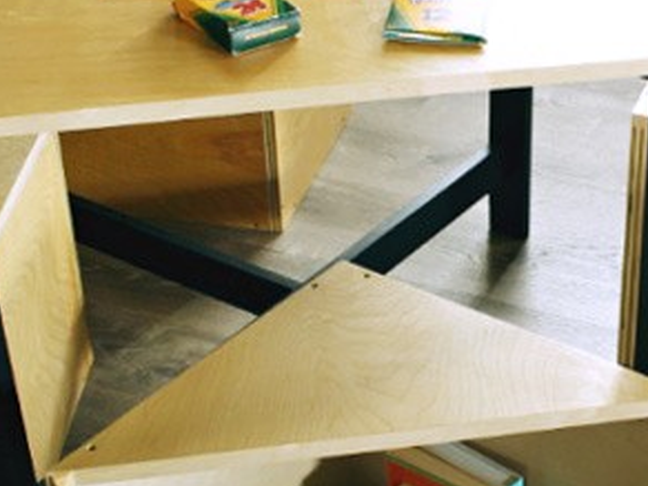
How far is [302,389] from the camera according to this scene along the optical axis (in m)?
1.60

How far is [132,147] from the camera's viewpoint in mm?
2432

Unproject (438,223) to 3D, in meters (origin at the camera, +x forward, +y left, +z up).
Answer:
(2.29, -0.16, 0.03)

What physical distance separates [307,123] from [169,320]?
422mm

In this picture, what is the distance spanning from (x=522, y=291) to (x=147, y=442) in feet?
2.93

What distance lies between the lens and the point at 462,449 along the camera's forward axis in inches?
65.7

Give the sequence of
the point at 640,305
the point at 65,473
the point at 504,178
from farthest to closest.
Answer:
the point at 504,178
the point at 640,305
the point at 65,473

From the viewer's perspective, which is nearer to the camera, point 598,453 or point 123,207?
point 598,453

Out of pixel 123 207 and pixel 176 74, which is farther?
pixel 123 207

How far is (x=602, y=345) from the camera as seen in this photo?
2.18 meters

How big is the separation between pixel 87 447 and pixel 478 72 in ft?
1.67

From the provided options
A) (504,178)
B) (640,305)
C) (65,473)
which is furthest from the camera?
(504,178)

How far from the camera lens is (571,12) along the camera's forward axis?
63.7 inches

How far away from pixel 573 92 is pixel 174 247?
928 mm

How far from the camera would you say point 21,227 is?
1874 millimetres

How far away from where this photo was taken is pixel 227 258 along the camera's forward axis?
7.10ft

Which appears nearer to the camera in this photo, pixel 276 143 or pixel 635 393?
pixel 635 393

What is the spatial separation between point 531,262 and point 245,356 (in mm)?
803

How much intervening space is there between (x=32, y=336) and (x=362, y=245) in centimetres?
47

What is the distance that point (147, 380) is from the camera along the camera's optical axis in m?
2.17

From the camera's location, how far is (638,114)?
1912 mm

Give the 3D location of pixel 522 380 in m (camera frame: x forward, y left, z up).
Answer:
(1.57, -0.19, -0.13)

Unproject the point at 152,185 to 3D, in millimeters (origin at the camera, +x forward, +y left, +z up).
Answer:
(2477, 259, 87)
